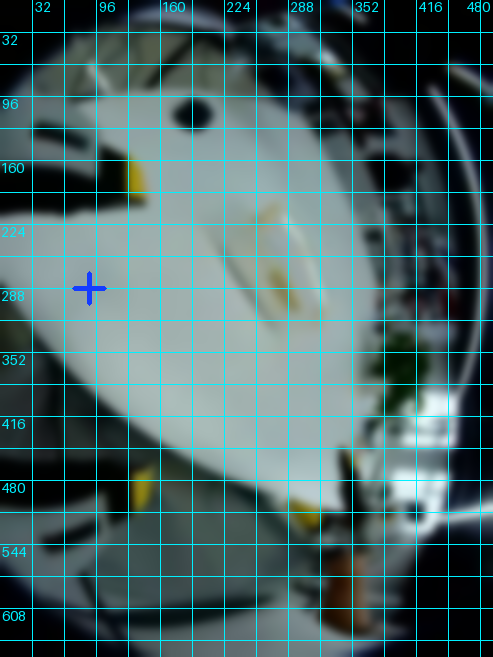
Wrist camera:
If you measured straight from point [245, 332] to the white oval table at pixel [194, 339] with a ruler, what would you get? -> 8.5cm.
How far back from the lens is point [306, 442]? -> 43.9cm.
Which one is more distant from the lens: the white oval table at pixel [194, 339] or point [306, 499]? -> Point [306, 499].
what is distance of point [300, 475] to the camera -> 42.7cm.
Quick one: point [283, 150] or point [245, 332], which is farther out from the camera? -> Point [283, 150].
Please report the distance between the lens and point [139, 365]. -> 19.9cm.
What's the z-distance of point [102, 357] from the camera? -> 17.2cm.
